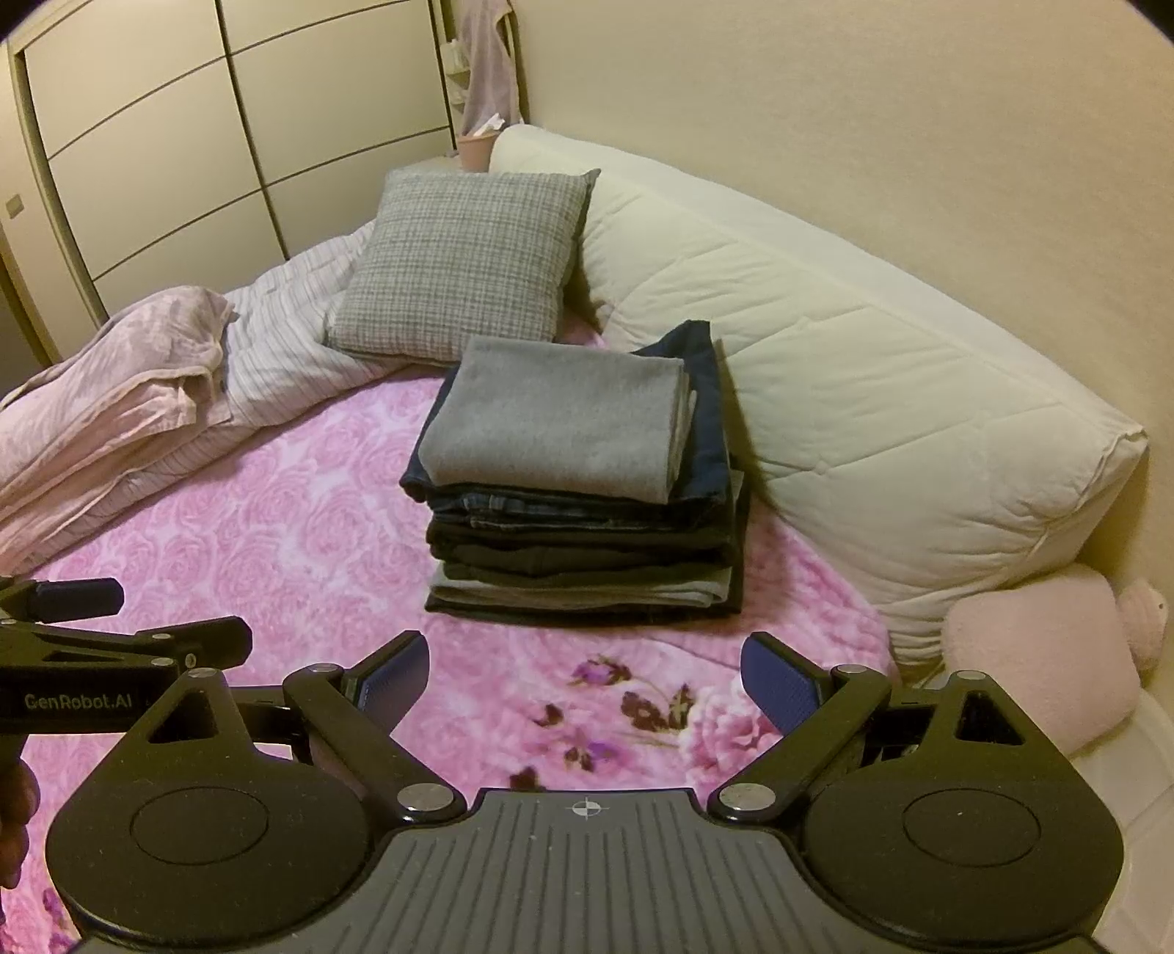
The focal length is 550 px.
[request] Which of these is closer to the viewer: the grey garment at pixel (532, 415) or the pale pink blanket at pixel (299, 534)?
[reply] The grey garment
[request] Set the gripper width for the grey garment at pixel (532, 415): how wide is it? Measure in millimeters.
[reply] 224 mm
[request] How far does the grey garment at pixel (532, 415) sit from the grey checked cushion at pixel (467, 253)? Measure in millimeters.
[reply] 476 mm
